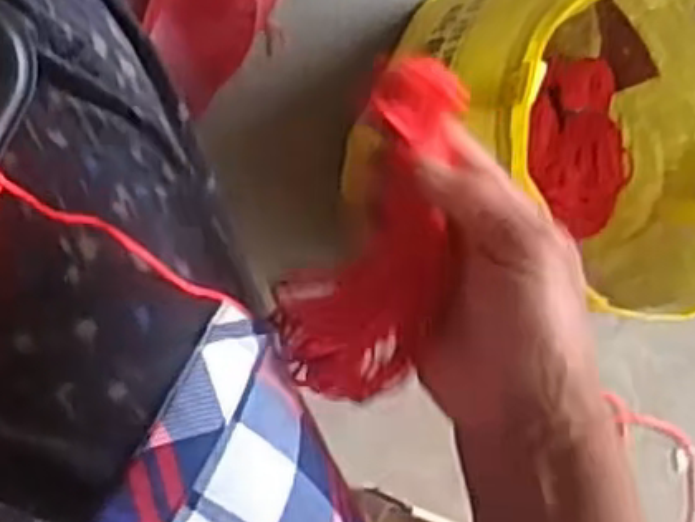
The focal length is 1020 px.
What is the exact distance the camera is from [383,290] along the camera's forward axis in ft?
1.488

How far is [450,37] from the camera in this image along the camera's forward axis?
721 millimetres

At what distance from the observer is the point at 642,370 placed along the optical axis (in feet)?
2.963

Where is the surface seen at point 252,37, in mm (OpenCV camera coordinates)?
(-75, -172, 777)

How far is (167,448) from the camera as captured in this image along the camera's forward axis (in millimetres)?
397

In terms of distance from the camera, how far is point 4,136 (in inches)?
13.55

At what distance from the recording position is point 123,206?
458mm

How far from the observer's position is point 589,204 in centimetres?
83.1

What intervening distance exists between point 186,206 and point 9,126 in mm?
143

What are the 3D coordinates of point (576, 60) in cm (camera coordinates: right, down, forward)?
(18.0, -16.3, 87.1)

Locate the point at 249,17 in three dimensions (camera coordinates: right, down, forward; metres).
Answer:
(-0.077, -0.186, 0.774)

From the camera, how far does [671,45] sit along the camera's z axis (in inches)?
31.56

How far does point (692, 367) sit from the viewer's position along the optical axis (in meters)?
0.923
